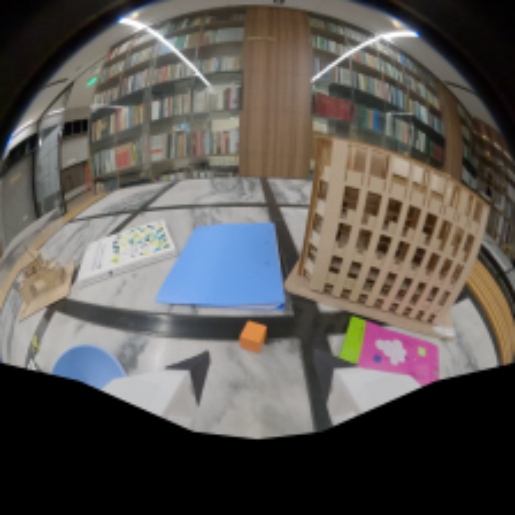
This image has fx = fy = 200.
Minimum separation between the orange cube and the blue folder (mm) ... 54 millimeters
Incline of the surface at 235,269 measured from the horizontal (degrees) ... 3°
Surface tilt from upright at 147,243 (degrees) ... 89°
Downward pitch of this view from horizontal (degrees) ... 33°
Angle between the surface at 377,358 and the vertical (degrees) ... 89°
